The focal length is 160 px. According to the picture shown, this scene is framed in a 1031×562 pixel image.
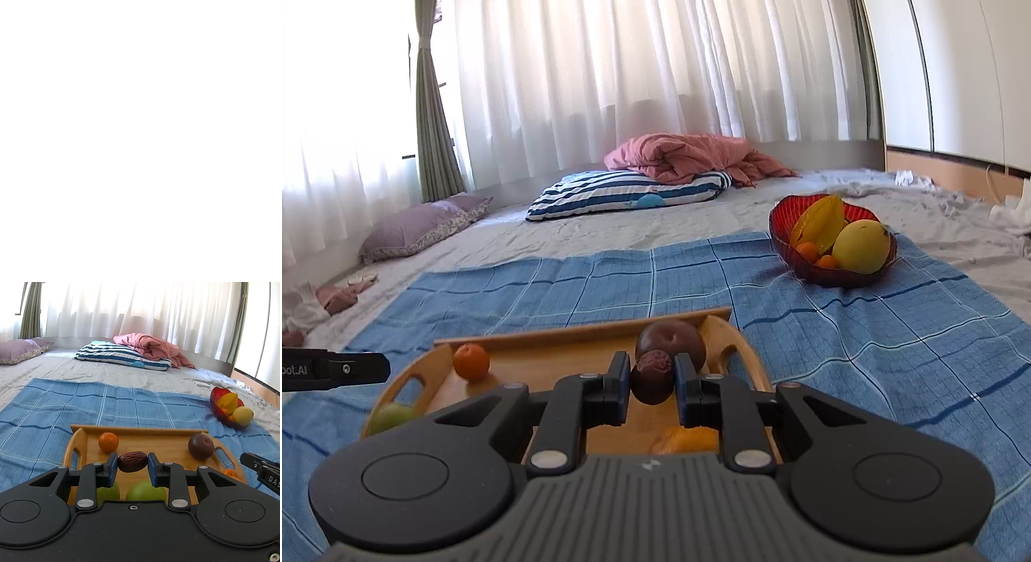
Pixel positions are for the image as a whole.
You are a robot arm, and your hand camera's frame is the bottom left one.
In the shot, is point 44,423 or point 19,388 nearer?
point 44,423

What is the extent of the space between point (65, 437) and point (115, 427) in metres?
0.12

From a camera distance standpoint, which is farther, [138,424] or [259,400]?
[259,400]

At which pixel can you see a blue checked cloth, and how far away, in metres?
(48, 415), 0.385 metres

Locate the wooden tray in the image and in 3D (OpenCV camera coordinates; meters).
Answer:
[141, 432], at (0.003, 0.024, 0.391)

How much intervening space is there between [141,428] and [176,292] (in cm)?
160.4

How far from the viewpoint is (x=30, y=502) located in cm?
5.1

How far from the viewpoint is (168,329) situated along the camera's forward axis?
4.779 ft

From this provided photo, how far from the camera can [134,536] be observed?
0.04 m

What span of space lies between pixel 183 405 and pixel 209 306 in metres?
1.52

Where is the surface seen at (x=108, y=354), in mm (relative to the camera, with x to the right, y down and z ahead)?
(-212, -464, 1025)

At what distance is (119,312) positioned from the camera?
1.30 m

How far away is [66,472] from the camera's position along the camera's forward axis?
86 mm

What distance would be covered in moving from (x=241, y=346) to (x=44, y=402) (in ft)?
6.17

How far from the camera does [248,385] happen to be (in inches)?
51.94

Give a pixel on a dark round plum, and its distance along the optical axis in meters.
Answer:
(201,447), 0.340 meters

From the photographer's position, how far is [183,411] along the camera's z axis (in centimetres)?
56.9

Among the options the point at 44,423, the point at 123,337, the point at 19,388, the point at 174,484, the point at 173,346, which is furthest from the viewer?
the point at 173,346

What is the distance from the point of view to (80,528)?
45mm

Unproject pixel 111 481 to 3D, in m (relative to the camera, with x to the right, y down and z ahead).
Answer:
(-0.018, 0.037, 0.096)
